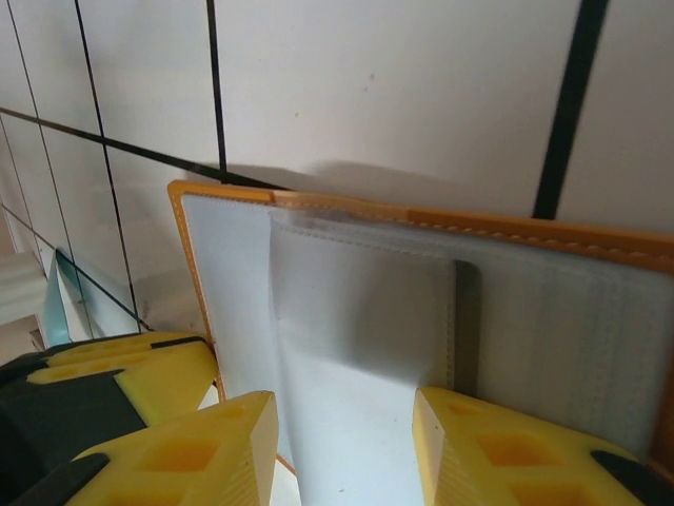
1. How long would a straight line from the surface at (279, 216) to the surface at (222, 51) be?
~5.5 centimeters.
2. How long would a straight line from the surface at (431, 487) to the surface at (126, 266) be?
~20.2 centimeters.
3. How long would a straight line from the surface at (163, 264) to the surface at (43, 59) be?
~13.7 centimeters.
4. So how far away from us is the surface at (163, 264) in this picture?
~19.1 centimeters.
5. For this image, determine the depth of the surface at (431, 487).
~7.8 centimeters.
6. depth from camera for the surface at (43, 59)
~22.0 centimeters.
